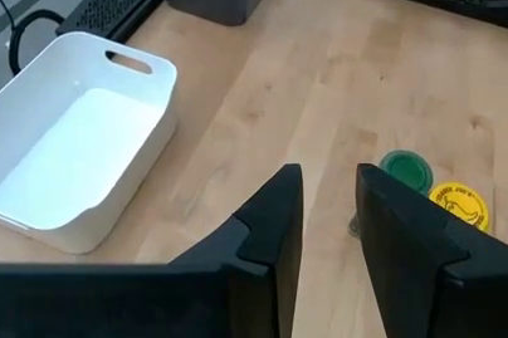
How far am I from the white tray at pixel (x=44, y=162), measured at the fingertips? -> 16.0in
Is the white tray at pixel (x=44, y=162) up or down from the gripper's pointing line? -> down
